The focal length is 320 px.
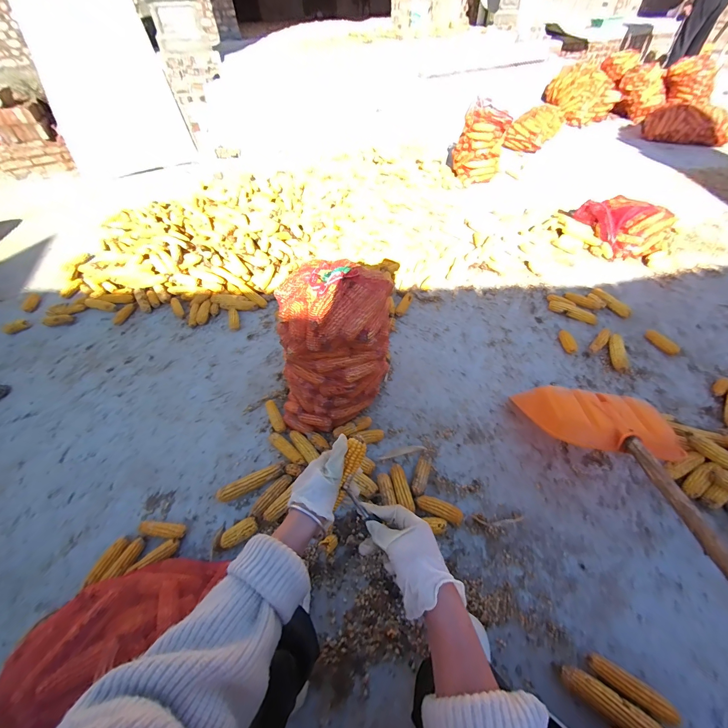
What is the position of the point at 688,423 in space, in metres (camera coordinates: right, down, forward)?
(1.179, 0.216, 1.166)

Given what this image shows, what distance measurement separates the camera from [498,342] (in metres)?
1.43

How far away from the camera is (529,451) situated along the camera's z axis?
1077 millimetres

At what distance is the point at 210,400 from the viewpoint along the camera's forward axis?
49.62 inches

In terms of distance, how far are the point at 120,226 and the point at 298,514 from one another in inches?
106.48

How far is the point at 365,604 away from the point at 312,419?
52.3 centimetres

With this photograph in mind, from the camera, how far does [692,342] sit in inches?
56.69

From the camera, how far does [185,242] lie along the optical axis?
194.9 centimetres

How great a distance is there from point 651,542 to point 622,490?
0.473 feet

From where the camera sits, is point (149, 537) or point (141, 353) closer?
point (149, 537)

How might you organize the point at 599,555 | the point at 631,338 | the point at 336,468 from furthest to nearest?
the point at 631,338
the point at 599,555
the point at 336,468

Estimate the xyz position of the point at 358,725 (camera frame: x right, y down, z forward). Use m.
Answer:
(-0.012, 0.774, 0.685)

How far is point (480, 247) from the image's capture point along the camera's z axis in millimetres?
1974

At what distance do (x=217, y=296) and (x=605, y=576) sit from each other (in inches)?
72.56

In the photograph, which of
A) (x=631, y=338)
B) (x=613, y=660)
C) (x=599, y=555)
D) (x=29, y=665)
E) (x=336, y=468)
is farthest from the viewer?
(x=631, y=338)

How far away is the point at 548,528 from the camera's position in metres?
0.92

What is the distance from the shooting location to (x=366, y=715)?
27.35 inches

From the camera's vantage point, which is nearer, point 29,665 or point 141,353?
point 29,665

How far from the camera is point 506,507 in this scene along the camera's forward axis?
95.5 cm

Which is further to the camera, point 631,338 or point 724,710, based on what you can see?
point 631,338

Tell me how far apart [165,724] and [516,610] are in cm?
83.6

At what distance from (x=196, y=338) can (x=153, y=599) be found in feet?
3.50

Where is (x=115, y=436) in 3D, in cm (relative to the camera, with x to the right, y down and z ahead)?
(-90.7, 26.4, 116.9)
